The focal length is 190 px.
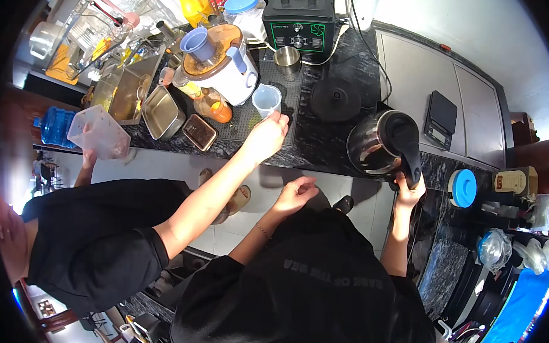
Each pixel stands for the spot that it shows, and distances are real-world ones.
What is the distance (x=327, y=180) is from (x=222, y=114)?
983 millimetres

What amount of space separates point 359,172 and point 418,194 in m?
0.194

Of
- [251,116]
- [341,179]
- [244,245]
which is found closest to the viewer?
[244,245]

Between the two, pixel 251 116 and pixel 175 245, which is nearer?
pixel 175 245

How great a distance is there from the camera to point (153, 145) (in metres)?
0.666

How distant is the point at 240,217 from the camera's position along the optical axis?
145.1cm

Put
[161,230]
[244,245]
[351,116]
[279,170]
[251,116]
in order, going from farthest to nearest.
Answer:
1. [279,170]
2. [251,116]
3. [351,116]
4. [244,245]
5. [161,230]

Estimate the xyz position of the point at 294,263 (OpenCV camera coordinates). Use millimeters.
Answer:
(28, 131, 248)

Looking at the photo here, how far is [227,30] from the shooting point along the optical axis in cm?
38.5

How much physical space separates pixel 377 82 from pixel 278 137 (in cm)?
42.3

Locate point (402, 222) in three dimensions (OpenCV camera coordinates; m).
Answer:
(0.288, 0.116, 0.349)

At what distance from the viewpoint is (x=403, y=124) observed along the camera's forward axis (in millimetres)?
295

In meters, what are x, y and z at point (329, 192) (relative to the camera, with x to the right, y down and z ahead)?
(0.405, 0.156, 1.352)

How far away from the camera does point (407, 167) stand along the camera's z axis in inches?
12.19

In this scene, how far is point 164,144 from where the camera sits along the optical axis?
64.8cm

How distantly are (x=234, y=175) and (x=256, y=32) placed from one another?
0.514m

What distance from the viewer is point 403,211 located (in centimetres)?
34.9

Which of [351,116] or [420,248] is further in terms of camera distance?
[420,248]

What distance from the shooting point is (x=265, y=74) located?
57.8 cm

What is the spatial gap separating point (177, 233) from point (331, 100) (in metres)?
0.527

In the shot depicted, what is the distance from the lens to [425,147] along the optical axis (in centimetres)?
47.8

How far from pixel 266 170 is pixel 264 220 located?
1085 millimetres

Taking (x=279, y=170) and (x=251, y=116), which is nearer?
(x=251, y=116)
